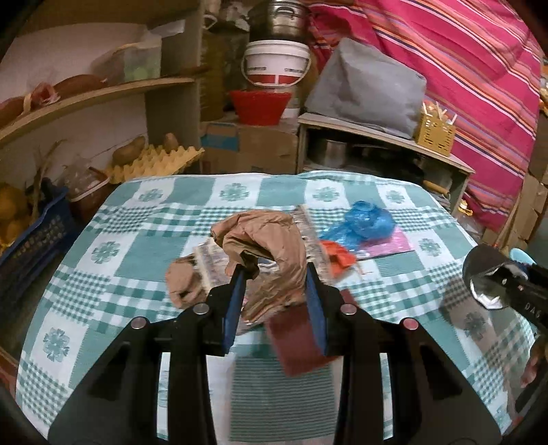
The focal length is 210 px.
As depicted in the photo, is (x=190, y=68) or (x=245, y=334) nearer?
(x=245, y=334)

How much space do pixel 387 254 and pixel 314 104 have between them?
80.7cm

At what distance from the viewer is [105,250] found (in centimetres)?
22.1

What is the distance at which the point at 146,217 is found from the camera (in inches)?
11.16

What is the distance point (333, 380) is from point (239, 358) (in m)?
0.08

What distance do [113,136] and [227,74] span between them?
59.5 cm

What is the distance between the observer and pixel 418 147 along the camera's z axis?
0.61 meters

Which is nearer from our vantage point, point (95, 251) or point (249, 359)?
point (249, 359)

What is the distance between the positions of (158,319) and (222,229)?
5.04 inches

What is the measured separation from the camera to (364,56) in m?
0.59

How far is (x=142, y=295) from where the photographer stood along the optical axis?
0.18 m

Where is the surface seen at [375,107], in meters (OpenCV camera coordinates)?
(0.393, -0.428, 0.671)

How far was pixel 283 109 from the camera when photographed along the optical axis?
0.71m

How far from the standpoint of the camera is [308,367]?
13.0cm

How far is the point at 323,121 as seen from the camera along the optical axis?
709 mm

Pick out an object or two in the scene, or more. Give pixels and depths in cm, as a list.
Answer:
- crumpled brown paper bag (271, 246): 10.3 cm
- egg tray (154, 161): 59.1 cm
- checked tablecloth (103, 274): 18.8 cm
- white bucket (277, 62): 70.9 cm

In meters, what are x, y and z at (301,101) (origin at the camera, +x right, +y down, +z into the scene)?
(0.129, -0.543, 0.871)

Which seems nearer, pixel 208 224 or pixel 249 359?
pixel 249 359
